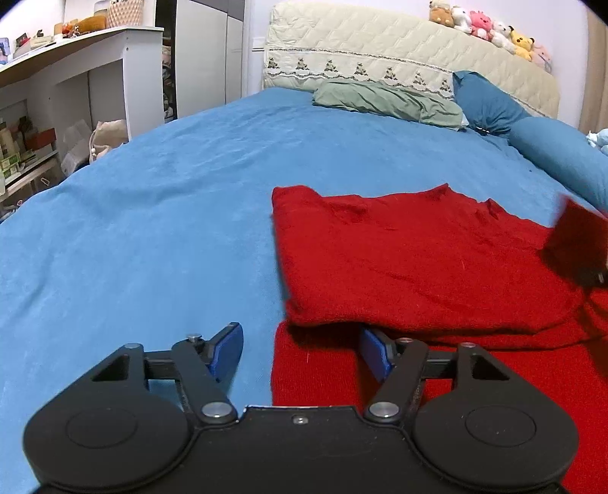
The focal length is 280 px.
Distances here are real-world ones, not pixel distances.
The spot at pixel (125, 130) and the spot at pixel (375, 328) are 0.820 m apart.
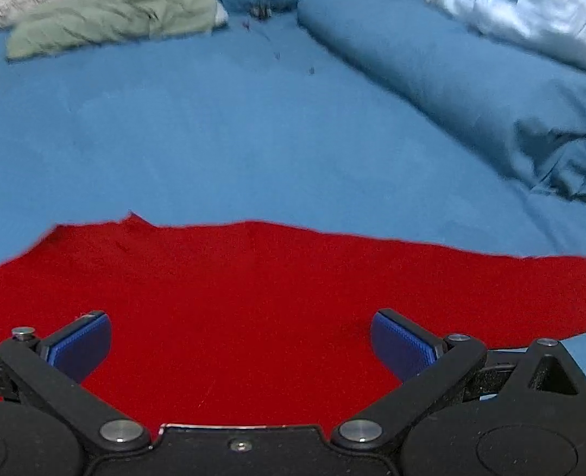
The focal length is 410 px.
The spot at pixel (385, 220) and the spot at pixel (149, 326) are 0.316 m apart.
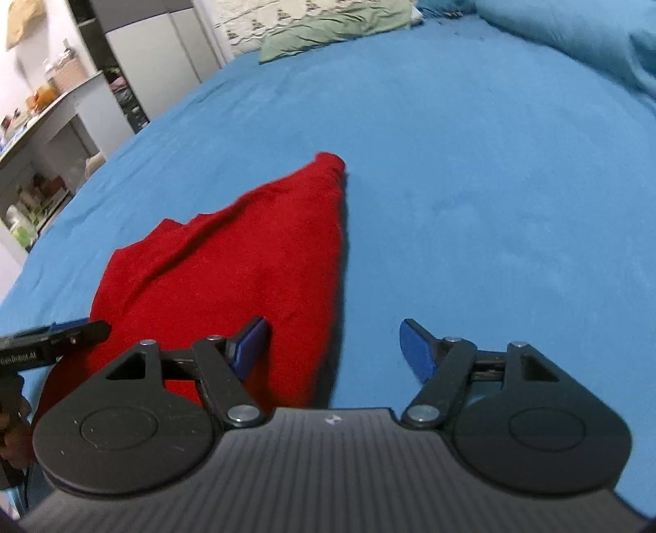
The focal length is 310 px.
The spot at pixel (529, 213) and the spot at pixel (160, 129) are 0.861 m apart.
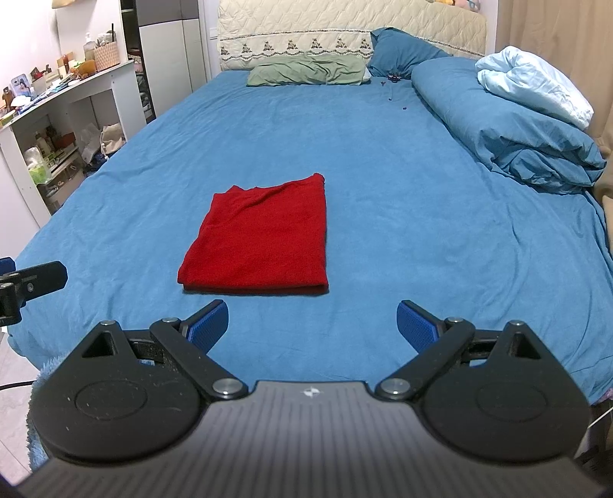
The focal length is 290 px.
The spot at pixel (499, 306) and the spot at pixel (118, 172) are 0.959 m apart.
